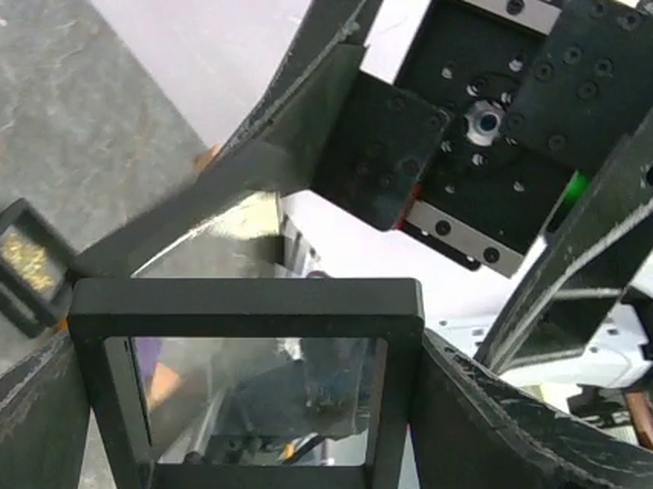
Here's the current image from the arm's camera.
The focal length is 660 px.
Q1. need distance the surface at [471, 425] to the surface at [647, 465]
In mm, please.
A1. 25 mm

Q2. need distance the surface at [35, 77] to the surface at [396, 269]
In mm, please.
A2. 487 mm

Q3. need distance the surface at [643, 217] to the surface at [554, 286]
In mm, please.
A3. 35 mm

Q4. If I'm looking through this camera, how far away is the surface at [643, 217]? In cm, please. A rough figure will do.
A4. 19 cm

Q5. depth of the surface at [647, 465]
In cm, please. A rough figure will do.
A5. 8 cm

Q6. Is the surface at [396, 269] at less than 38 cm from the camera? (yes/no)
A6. No

